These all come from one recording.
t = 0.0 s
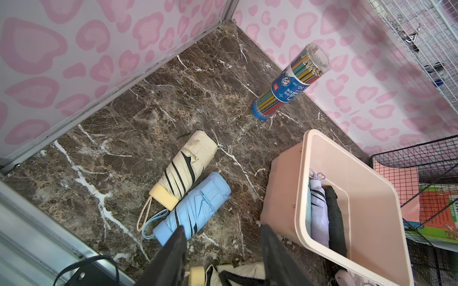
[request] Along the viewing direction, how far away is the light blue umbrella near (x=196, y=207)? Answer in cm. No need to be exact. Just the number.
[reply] 30
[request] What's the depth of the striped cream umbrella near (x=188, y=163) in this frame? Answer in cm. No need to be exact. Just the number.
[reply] 32
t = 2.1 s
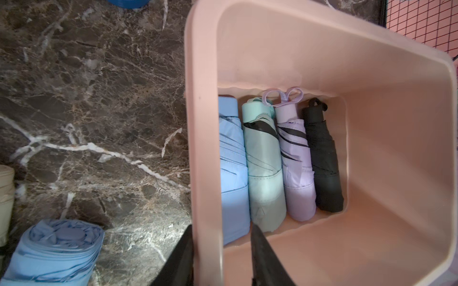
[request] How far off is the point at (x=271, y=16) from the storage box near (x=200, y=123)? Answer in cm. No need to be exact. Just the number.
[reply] 8
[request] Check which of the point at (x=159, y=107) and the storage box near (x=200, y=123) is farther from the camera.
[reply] point at (x=159, y=107)
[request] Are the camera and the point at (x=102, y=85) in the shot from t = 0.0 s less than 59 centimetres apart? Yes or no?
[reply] Yes
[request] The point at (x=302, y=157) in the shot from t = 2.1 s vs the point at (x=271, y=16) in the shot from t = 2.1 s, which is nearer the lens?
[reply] point at (x=271, y=16) in the shot from t = 2.1 s
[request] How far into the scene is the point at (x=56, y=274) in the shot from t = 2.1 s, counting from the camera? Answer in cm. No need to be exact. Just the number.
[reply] 13
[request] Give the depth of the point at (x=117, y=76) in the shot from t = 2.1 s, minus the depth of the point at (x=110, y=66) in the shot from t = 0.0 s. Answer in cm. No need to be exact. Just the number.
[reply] -16
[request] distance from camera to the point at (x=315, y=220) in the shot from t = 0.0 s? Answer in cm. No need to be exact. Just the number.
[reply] 39
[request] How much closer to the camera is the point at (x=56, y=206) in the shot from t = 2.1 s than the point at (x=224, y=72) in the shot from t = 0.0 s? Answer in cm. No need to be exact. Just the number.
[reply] 33
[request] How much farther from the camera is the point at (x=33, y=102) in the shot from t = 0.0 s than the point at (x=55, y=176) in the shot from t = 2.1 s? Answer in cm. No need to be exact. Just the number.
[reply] 10
